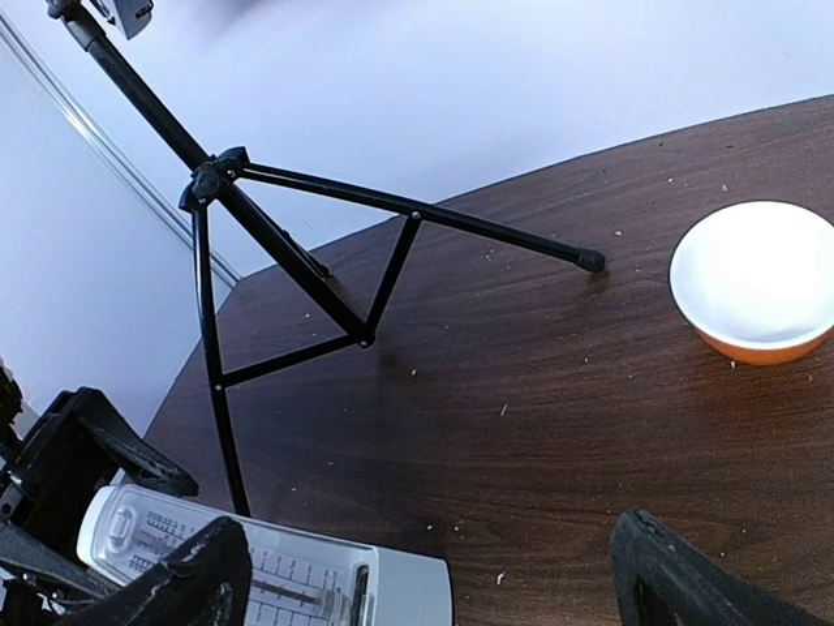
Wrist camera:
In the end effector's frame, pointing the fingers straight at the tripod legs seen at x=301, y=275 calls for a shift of 10.9 cm left and 3.7 cm down.
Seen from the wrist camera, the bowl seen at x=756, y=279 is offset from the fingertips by 21.8 cm right.
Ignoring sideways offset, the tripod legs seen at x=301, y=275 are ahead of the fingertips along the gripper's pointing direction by 30.0 cm.
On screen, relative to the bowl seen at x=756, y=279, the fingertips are lower.
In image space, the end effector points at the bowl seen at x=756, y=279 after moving up.
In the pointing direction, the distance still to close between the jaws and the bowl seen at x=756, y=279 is 16.0 cm.
